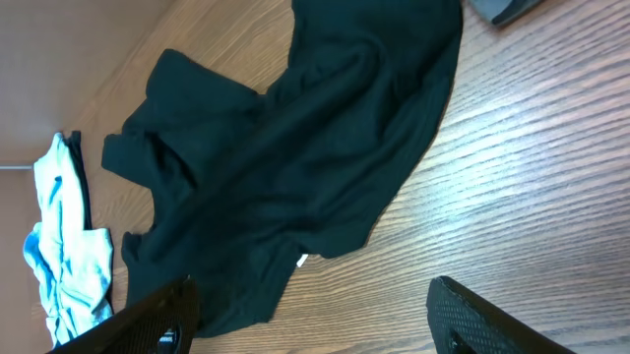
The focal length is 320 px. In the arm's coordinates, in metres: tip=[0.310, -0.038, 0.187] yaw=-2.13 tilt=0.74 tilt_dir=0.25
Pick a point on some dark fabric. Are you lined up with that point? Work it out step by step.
Dark fabric: pixel (274, 170)
Where the gripper would land if it went straight down: (447, 231)
Gap right in the image ~ -0.180 m
Gap up in the image ~ 0.055 m
Image right, in the arm's axes = (cos(yaw), sin(yaw)) = (cos(-2.13), sin(-2.13)) = (-0.531, -0.848)
Image up, in the arm's axes = (-sin(yaw), cos(yaw)) = (0.848, -0.531)
Move = gap right * image right + gap up * image up = -0.180 * (-0.531, -0.848) + 0.055 * (0.848, -0.531) = (0.142, 0.123) m
Goal = tip + move = (0.310, -0.038) + (0.142, 0.123) = (0.452, 0.085) m
Length of the move = sqrt(0.142**2 + 0.123**2) = 0.188 m
Lined up (within 0.02 m)? 0.188 >= 0.02, so no
